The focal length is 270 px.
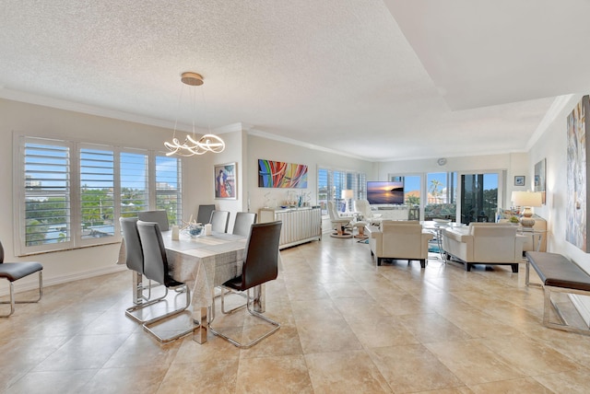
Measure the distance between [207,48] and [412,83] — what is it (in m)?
2.17

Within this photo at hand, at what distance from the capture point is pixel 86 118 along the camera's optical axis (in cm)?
388

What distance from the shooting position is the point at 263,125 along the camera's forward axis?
16.6ft

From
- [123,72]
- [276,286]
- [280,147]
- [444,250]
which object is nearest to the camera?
[123,72]

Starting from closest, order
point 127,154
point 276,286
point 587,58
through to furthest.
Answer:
point 587,58 → point 276,286 → point 127,154

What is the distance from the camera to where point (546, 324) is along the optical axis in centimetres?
249

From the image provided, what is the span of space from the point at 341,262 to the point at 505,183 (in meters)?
6.69

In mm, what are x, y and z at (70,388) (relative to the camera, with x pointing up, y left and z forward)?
(-1229, 1436, 1726)

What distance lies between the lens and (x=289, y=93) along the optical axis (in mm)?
3375

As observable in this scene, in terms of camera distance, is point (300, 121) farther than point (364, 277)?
Yes

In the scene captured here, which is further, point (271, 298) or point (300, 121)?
point (300, 121)

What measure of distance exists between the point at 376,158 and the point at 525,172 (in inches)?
172

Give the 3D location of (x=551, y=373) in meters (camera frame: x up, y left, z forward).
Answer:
(-1.22, -1.78, 1.87)

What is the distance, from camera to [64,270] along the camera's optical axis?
3.69 meters

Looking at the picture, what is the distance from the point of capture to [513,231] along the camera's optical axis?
4.06m

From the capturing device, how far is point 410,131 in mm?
5453

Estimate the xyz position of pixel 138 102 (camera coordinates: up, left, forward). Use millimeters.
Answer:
(1298, 2146, 3705)

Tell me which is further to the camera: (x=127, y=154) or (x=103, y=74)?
(x=127, y=154)

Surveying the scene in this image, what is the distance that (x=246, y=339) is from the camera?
7.62ft

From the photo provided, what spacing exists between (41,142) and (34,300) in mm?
1964

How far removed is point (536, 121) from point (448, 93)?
354 centimetres

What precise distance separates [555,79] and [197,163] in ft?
16.5

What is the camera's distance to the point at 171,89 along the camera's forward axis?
3.25m
